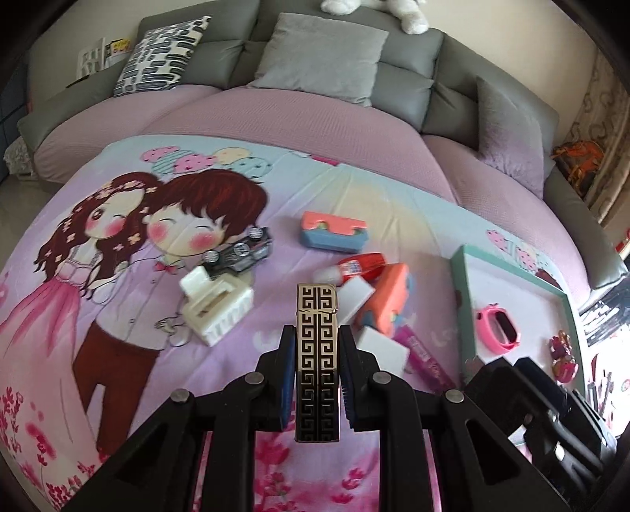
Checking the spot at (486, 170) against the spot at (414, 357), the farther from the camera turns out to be the spot at (486, 170).
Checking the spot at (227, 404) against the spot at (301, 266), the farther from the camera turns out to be the spot at (301, 266).
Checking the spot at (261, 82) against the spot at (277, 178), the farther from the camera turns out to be the spot at (261, 82).
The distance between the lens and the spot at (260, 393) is 8 centimetres.
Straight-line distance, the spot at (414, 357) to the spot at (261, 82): 82 centimetres.
